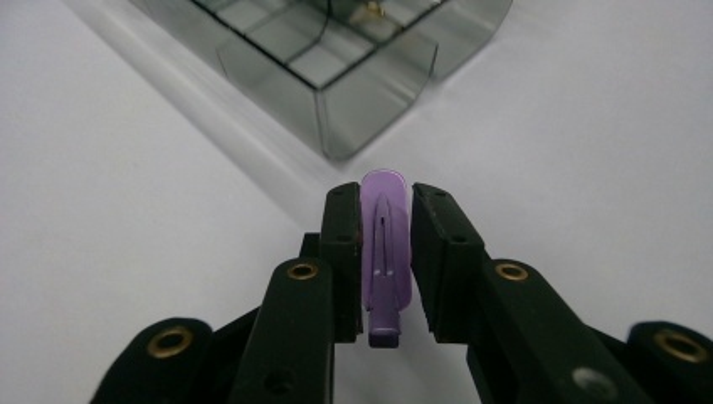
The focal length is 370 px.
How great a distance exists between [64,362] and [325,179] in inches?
3.99

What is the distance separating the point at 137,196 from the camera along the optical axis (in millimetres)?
140

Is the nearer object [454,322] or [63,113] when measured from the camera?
[454,322]

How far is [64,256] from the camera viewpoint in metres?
0.128

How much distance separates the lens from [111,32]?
0.188m

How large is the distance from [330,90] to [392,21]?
4.09 inches

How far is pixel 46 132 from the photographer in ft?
0.511

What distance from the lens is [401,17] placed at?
0.187 m

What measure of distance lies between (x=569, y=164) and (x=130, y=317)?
0.550 feet

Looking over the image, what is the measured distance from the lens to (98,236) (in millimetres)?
131

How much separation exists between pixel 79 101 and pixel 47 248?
72 millimetres

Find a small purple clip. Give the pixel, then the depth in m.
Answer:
(384,253), 0.093 m

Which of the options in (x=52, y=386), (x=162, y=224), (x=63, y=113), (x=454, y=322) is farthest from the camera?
(x=63, y=113)

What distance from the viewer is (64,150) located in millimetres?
151

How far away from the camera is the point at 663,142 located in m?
0.148

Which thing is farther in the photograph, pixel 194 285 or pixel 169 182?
pixel 169 182

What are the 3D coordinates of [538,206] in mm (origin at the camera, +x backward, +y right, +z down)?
(-135, 68, 2)

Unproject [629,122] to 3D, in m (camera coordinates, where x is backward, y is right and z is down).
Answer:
(-0.153, 0.116, -0.034)
